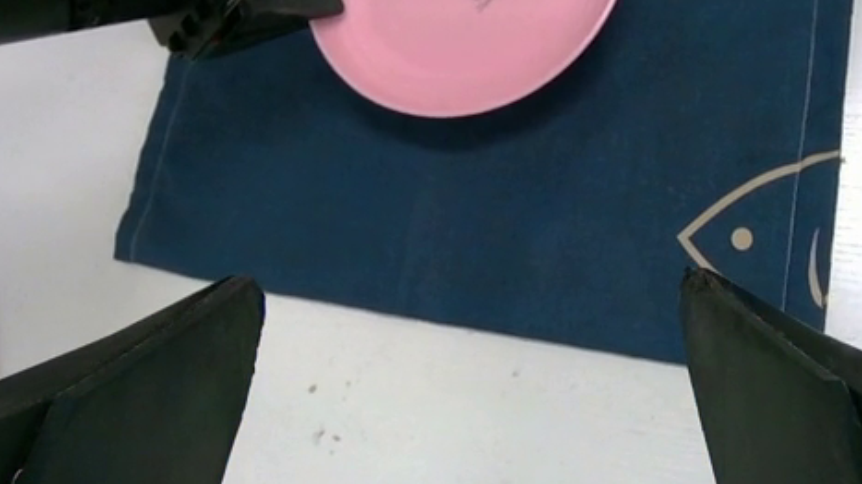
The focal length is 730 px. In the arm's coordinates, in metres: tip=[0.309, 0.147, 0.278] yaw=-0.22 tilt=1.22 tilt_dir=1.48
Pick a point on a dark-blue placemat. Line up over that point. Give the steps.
Dark-blue placemat: at (550, 217)
Spot straight below the gripper: (654, 376)
Gap right in the picture ≈ -0.049 m
Gap up in the picture ≈ 0.088 m
Picture right, in the arm's axes = (cos(yaw), sin(yaw)) = (cos(-0.22), sin(-0.22)) = (0.976, -0.218)
Picture up, in the arm's axes = (-sin(yaw), cos(yaw)) = (0.218, 0.976)
Move = gap right × picture right + gap up × picture up = -0.049 × (0.976, -0.218) + 0.088 × (0.218, 0.976) = (-0.029, 0.097) m
Goal = tip + move = (0.309, 0.147) + (-0.029, 0.097) = (0.280, 0.244) m
Length of the move = √((-0.029)² + 0.097²) = 0.101 m
Lined up to begin with (within 0.02 m)? 0.101 ≥ 0.02, so no
